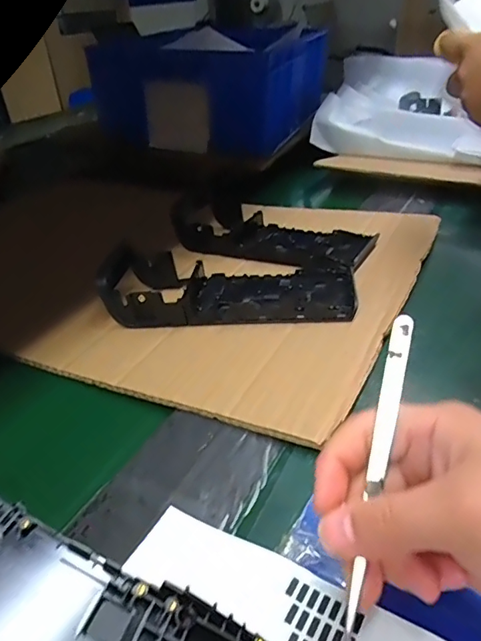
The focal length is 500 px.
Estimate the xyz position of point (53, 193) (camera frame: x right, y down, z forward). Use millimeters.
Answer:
(-295, -200, 793)

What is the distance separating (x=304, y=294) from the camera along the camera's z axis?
1.422ft

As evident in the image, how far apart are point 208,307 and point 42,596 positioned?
1.017 feet

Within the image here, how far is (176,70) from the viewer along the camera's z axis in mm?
741

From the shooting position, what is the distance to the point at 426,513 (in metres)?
0.170

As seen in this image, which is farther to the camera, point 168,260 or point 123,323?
point 168,260

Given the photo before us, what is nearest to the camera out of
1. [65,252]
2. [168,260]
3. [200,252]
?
[168,260]

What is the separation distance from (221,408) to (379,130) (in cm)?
63.2

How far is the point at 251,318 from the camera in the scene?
1.346 feet

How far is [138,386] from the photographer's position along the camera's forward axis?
0.359 meters

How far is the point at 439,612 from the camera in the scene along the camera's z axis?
211 millimetres

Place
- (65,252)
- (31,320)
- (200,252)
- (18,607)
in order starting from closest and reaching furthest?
(18,607)
(200,252)
(31,320)
(65,252)

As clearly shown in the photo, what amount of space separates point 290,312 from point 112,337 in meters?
0.150

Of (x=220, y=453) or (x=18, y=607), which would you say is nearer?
(x=18, y=607)

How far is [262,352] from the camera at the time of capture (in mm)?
377

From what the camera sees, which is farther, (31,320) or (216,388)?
(31,320)

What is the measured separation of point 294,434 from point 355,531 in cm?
12.0

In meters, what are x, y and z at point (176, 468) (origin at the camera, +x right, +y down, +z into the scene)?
(-0.038, 0.088, 0.298)

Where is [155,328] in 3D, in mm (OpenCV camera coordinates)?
(-72, 7, 425)

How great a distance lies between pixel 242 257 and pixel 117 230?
26.2cm

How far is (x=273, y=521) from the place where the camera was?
0.861ft

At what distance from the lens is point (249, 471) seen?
0.293 m

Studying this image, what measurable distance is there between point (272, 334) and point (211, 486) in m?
0.145
